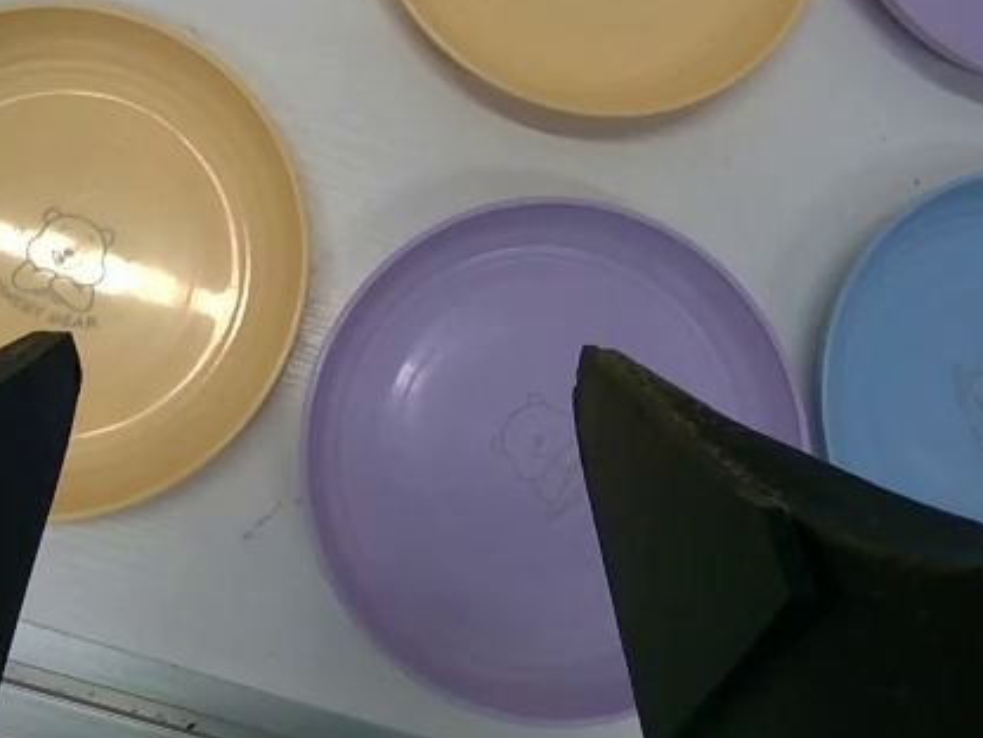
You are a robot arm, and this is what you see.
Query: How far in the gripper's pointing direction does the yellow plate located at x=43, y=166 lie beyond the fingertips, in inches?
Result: 7.2 inches
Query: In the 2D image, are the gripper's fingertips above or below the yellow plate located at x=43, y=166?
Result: below
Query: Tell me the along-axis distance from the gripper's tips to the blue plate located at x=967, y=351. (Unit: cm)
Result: 14.2 centimeters
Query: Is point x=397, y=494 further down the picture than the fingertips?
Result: yes
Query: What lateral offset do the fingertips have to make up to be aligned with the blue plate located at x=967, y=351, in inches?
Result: right 10.6 inches
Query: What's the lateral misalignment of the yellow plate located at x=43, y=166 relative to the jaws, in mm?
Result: left 122 millimeters
